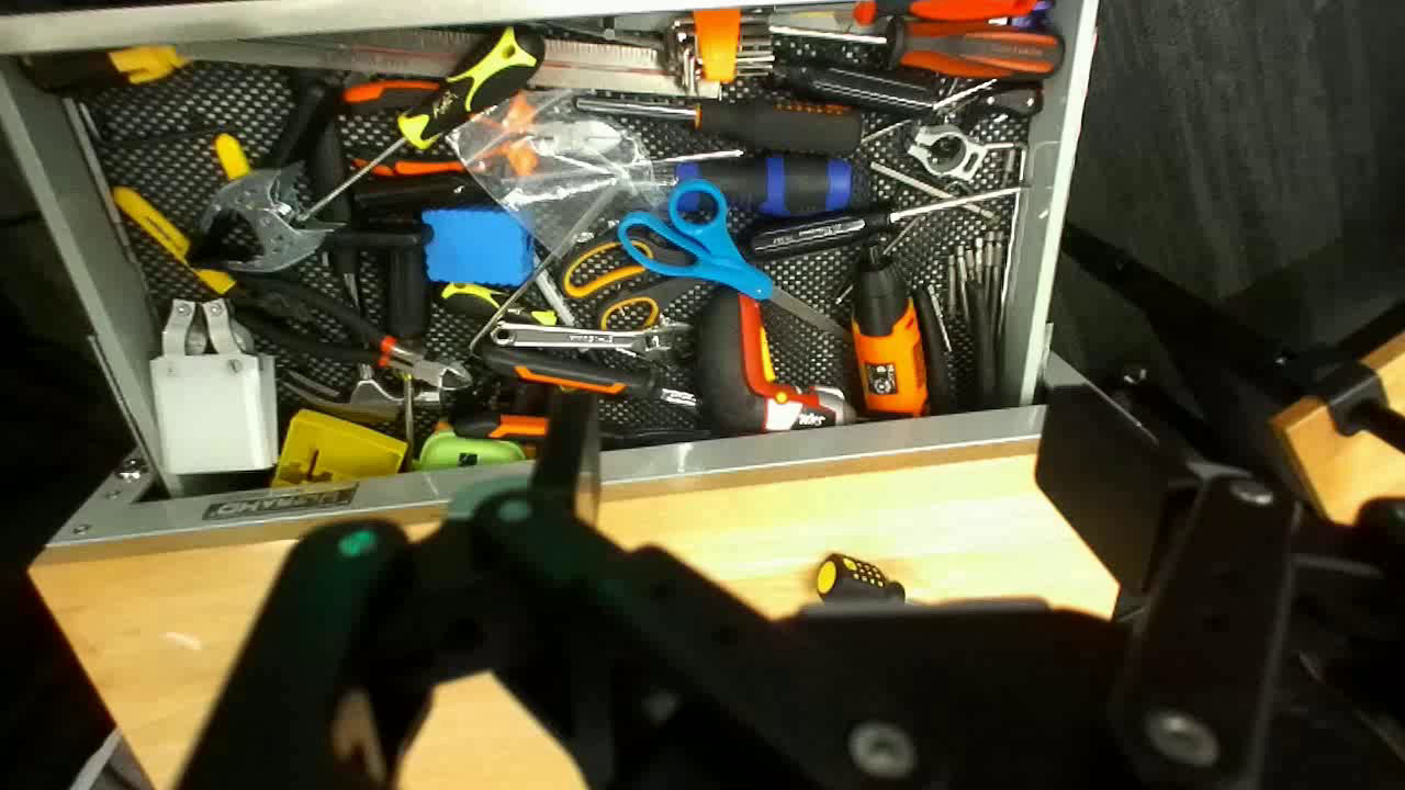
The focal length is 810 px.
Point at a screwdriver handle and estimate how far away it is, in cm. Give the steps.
Location: (858, 578)
Opposite edges: (816, 577), (889, 578)
Size in pixels = √((889 − 816)² + (578 − 577)²) = 73 px
True size ≈ 5.6 cm
Distance from the camera = focal length × true size / size in pixels = 810 × 5.6 / 73 = 62.1 cm
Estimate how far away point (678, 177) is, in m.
0.562
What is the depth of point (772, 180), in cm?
55.9
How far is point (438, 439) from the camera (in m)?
0.632
